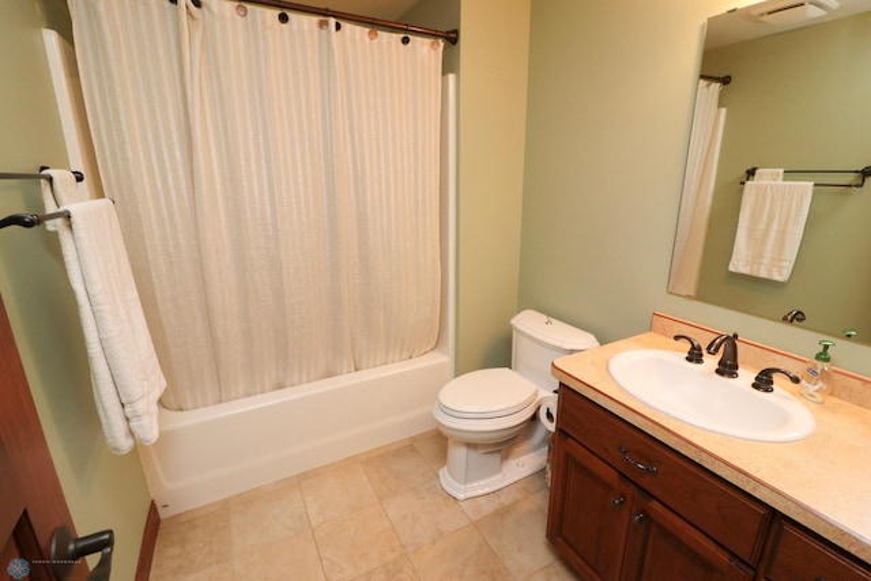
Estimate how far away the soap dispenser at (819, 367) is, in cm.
112.7
